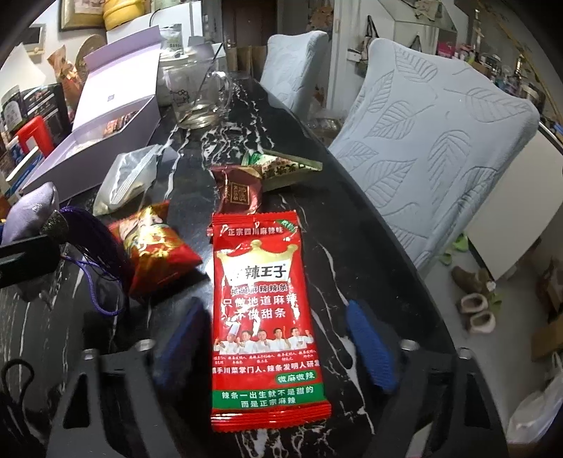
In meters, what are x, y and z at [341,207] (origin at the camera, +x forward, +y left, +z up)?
(0.180, -0.051, 0.019)

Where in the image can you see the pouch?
[31, 211]

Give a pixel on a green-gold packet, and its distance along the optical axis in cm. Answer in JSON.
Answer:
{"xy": [285, 165], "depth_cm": 17.5}

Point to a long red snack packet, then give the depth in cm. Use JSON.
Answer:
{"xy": [264, 310], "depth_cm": 10.7}

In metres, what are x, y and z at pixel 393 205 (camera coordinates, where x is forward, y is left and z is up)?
(0.387, -0.221, 0.049)

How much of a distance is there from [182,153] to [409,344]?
0.944 ft

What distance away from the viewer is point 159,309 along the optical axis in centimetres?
11.4

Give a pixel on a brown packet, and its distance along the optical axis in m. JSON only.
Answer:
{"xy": [239, 190], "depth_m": 0.159}

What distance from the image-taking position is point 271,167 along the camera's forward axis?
0.17m

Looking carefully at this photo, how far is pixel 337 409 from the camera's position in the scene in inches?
3.14

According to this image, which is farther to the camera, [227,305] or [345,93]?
[345,93]

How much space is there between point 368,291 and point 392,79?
1.637 feet

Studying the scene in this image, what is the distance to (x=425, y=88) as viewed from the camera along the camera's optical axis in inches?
12.09

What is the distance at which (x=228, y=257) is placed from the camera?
0.13 meters

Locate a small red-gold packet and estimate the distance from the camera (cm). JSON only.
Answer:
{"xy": [154, 246], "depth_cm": 11.3}

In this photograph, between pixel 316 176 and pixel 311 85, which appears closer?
pixel 316 176

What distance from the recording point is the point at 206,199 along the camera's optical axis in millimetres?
183

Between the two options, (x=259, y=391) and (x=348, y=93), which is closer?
(x=259, y=391)

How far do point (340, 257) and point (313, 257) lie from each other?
0.02 meters

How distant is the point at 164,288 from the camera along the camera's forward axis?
124 mm

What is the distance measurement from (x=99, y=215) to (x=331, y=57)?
211.6cm

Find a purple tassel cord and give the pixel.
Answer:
(94,246)

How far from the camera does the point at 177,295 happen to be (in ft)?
0.40
